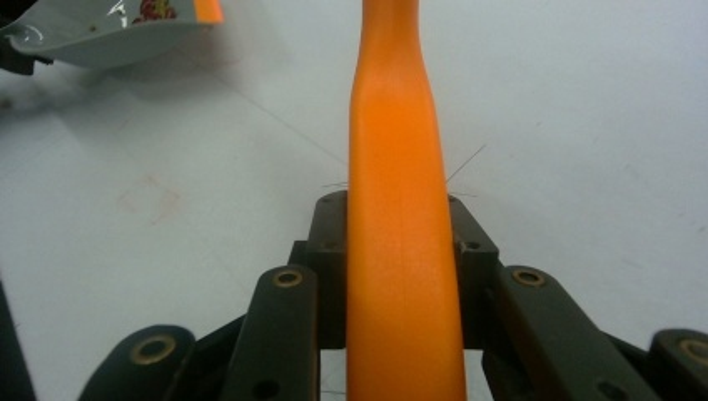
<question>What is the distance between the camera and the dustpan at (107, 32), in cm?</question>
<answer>25.9 centimeters.</answer>
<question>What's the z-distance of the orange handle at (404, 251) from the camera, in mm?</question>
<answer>76 millimeters.</answer>
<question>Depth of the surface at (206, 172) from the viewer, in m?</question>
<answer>That's 0.244 meters.</answer>
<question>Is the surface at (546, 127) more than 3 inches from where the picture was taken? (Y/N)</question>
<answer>Y</answer>
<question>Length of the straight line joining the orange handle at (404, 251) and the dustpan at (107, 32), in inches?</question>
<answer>Approximately 11.5 inches.</answer>
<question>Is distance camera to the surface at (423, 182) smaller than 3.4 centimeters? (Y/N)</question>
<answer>N</answer>
